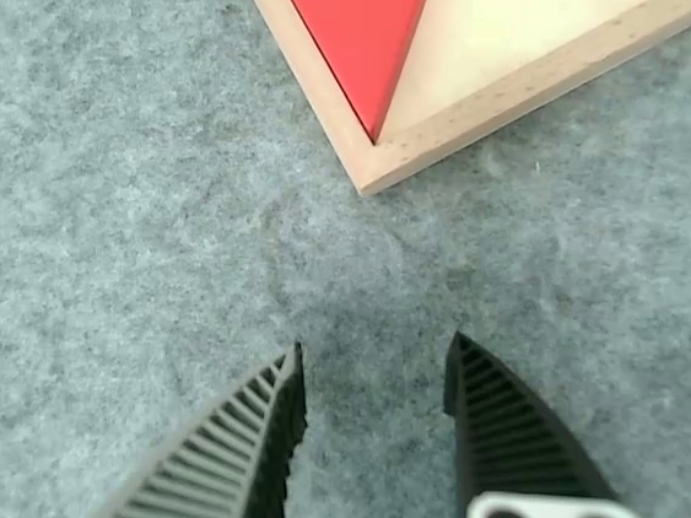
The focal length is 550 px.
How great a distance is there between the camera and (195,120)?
16.1 centimetres

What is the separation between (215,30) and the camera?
0.168 m

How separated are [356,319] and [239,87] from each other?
76 mm

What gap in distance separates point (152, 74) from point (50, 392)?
9.4cm

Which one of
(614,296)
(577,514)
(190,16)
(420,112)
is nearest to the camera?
(577,514)

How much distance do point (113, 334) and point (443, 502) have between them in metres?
0.094

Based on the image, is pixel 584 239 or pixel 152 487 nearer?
pixel 152 487

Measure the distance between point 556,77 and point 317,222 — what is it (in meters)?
0.069

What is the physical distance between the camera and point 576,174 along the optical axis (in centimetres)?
13.4

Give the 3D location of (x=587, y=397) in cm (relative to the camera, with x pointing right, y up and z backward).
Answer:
(5.3, -3.0, -12.1)

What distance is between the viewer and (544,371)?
12.4 cm

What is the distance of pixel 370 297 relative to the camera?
0.137 meters

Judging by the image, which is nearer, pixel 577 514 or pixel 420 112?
pixel 577 514

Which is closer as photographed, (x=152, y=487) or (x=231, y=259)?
(x=152, y=487)

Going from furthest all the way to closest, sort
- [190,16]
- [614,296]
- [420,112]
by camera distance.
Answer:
1. [190,16]
2. [420,112]
3. [614,296]

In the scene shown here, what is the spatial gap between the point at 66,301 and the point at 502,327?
11.6 centimetres

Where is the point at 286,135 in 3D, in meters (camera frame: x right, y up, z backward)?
(-0.016, 0.034, -0.154)

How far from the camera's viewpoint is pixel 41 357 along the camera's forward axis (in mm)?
152

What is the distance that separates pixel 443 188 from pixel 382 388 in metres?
0.052

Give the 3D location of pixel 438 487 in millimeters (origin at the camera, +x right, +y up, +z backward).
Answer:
(21, -51, -122)

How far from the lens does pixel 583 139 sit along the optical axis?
0.136 meters

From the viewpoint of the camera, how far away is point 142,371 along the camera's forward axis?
0.145m

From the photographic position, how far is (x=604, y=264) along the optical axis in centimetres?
12.7
